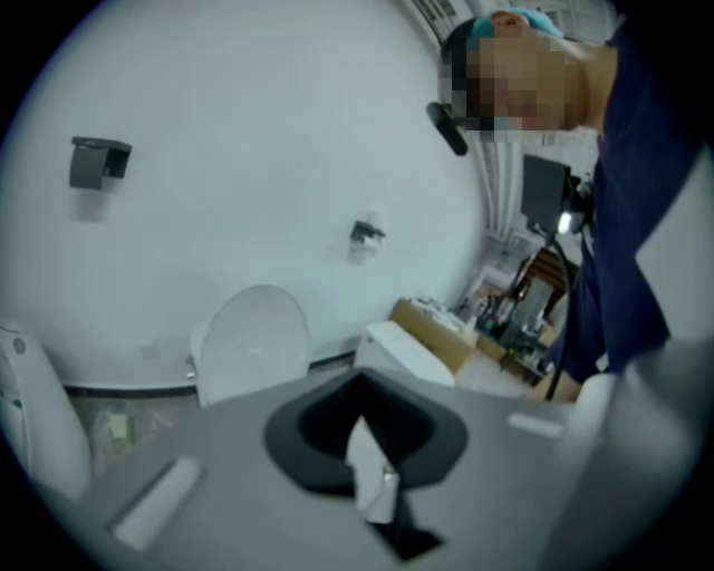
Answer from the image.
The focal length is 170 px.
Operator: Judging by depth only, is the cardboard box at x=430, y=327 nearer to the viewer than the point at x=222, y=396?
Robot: nope
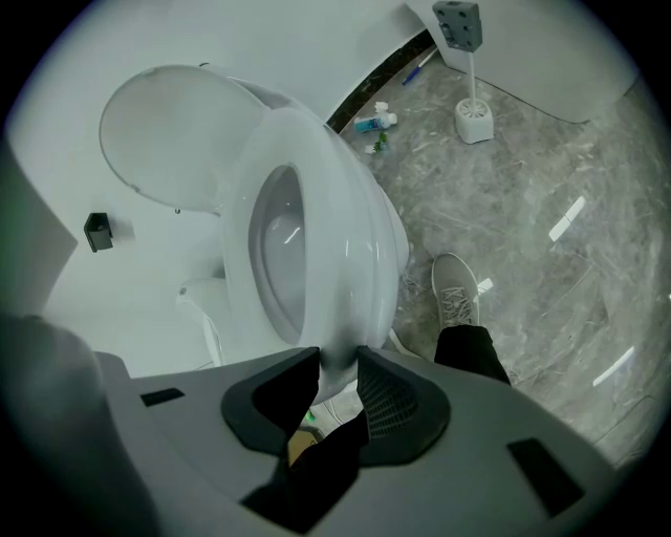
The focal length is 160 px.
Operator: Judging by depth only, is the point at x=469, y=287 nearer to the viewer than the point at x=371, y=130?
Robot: yep
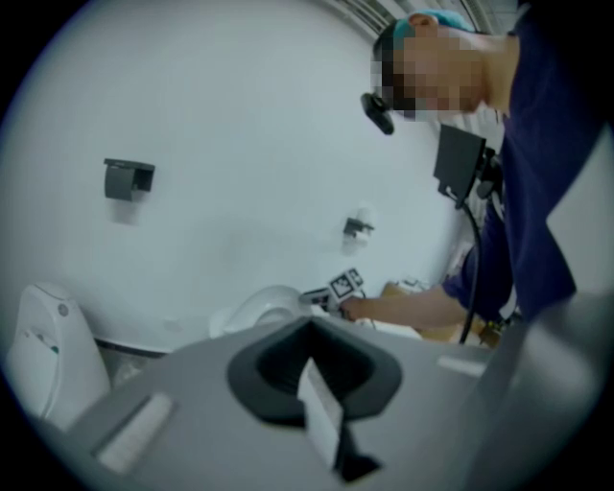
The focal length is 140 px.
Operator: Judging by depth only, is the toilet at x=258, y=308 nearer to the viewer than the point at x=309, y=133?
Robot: yep
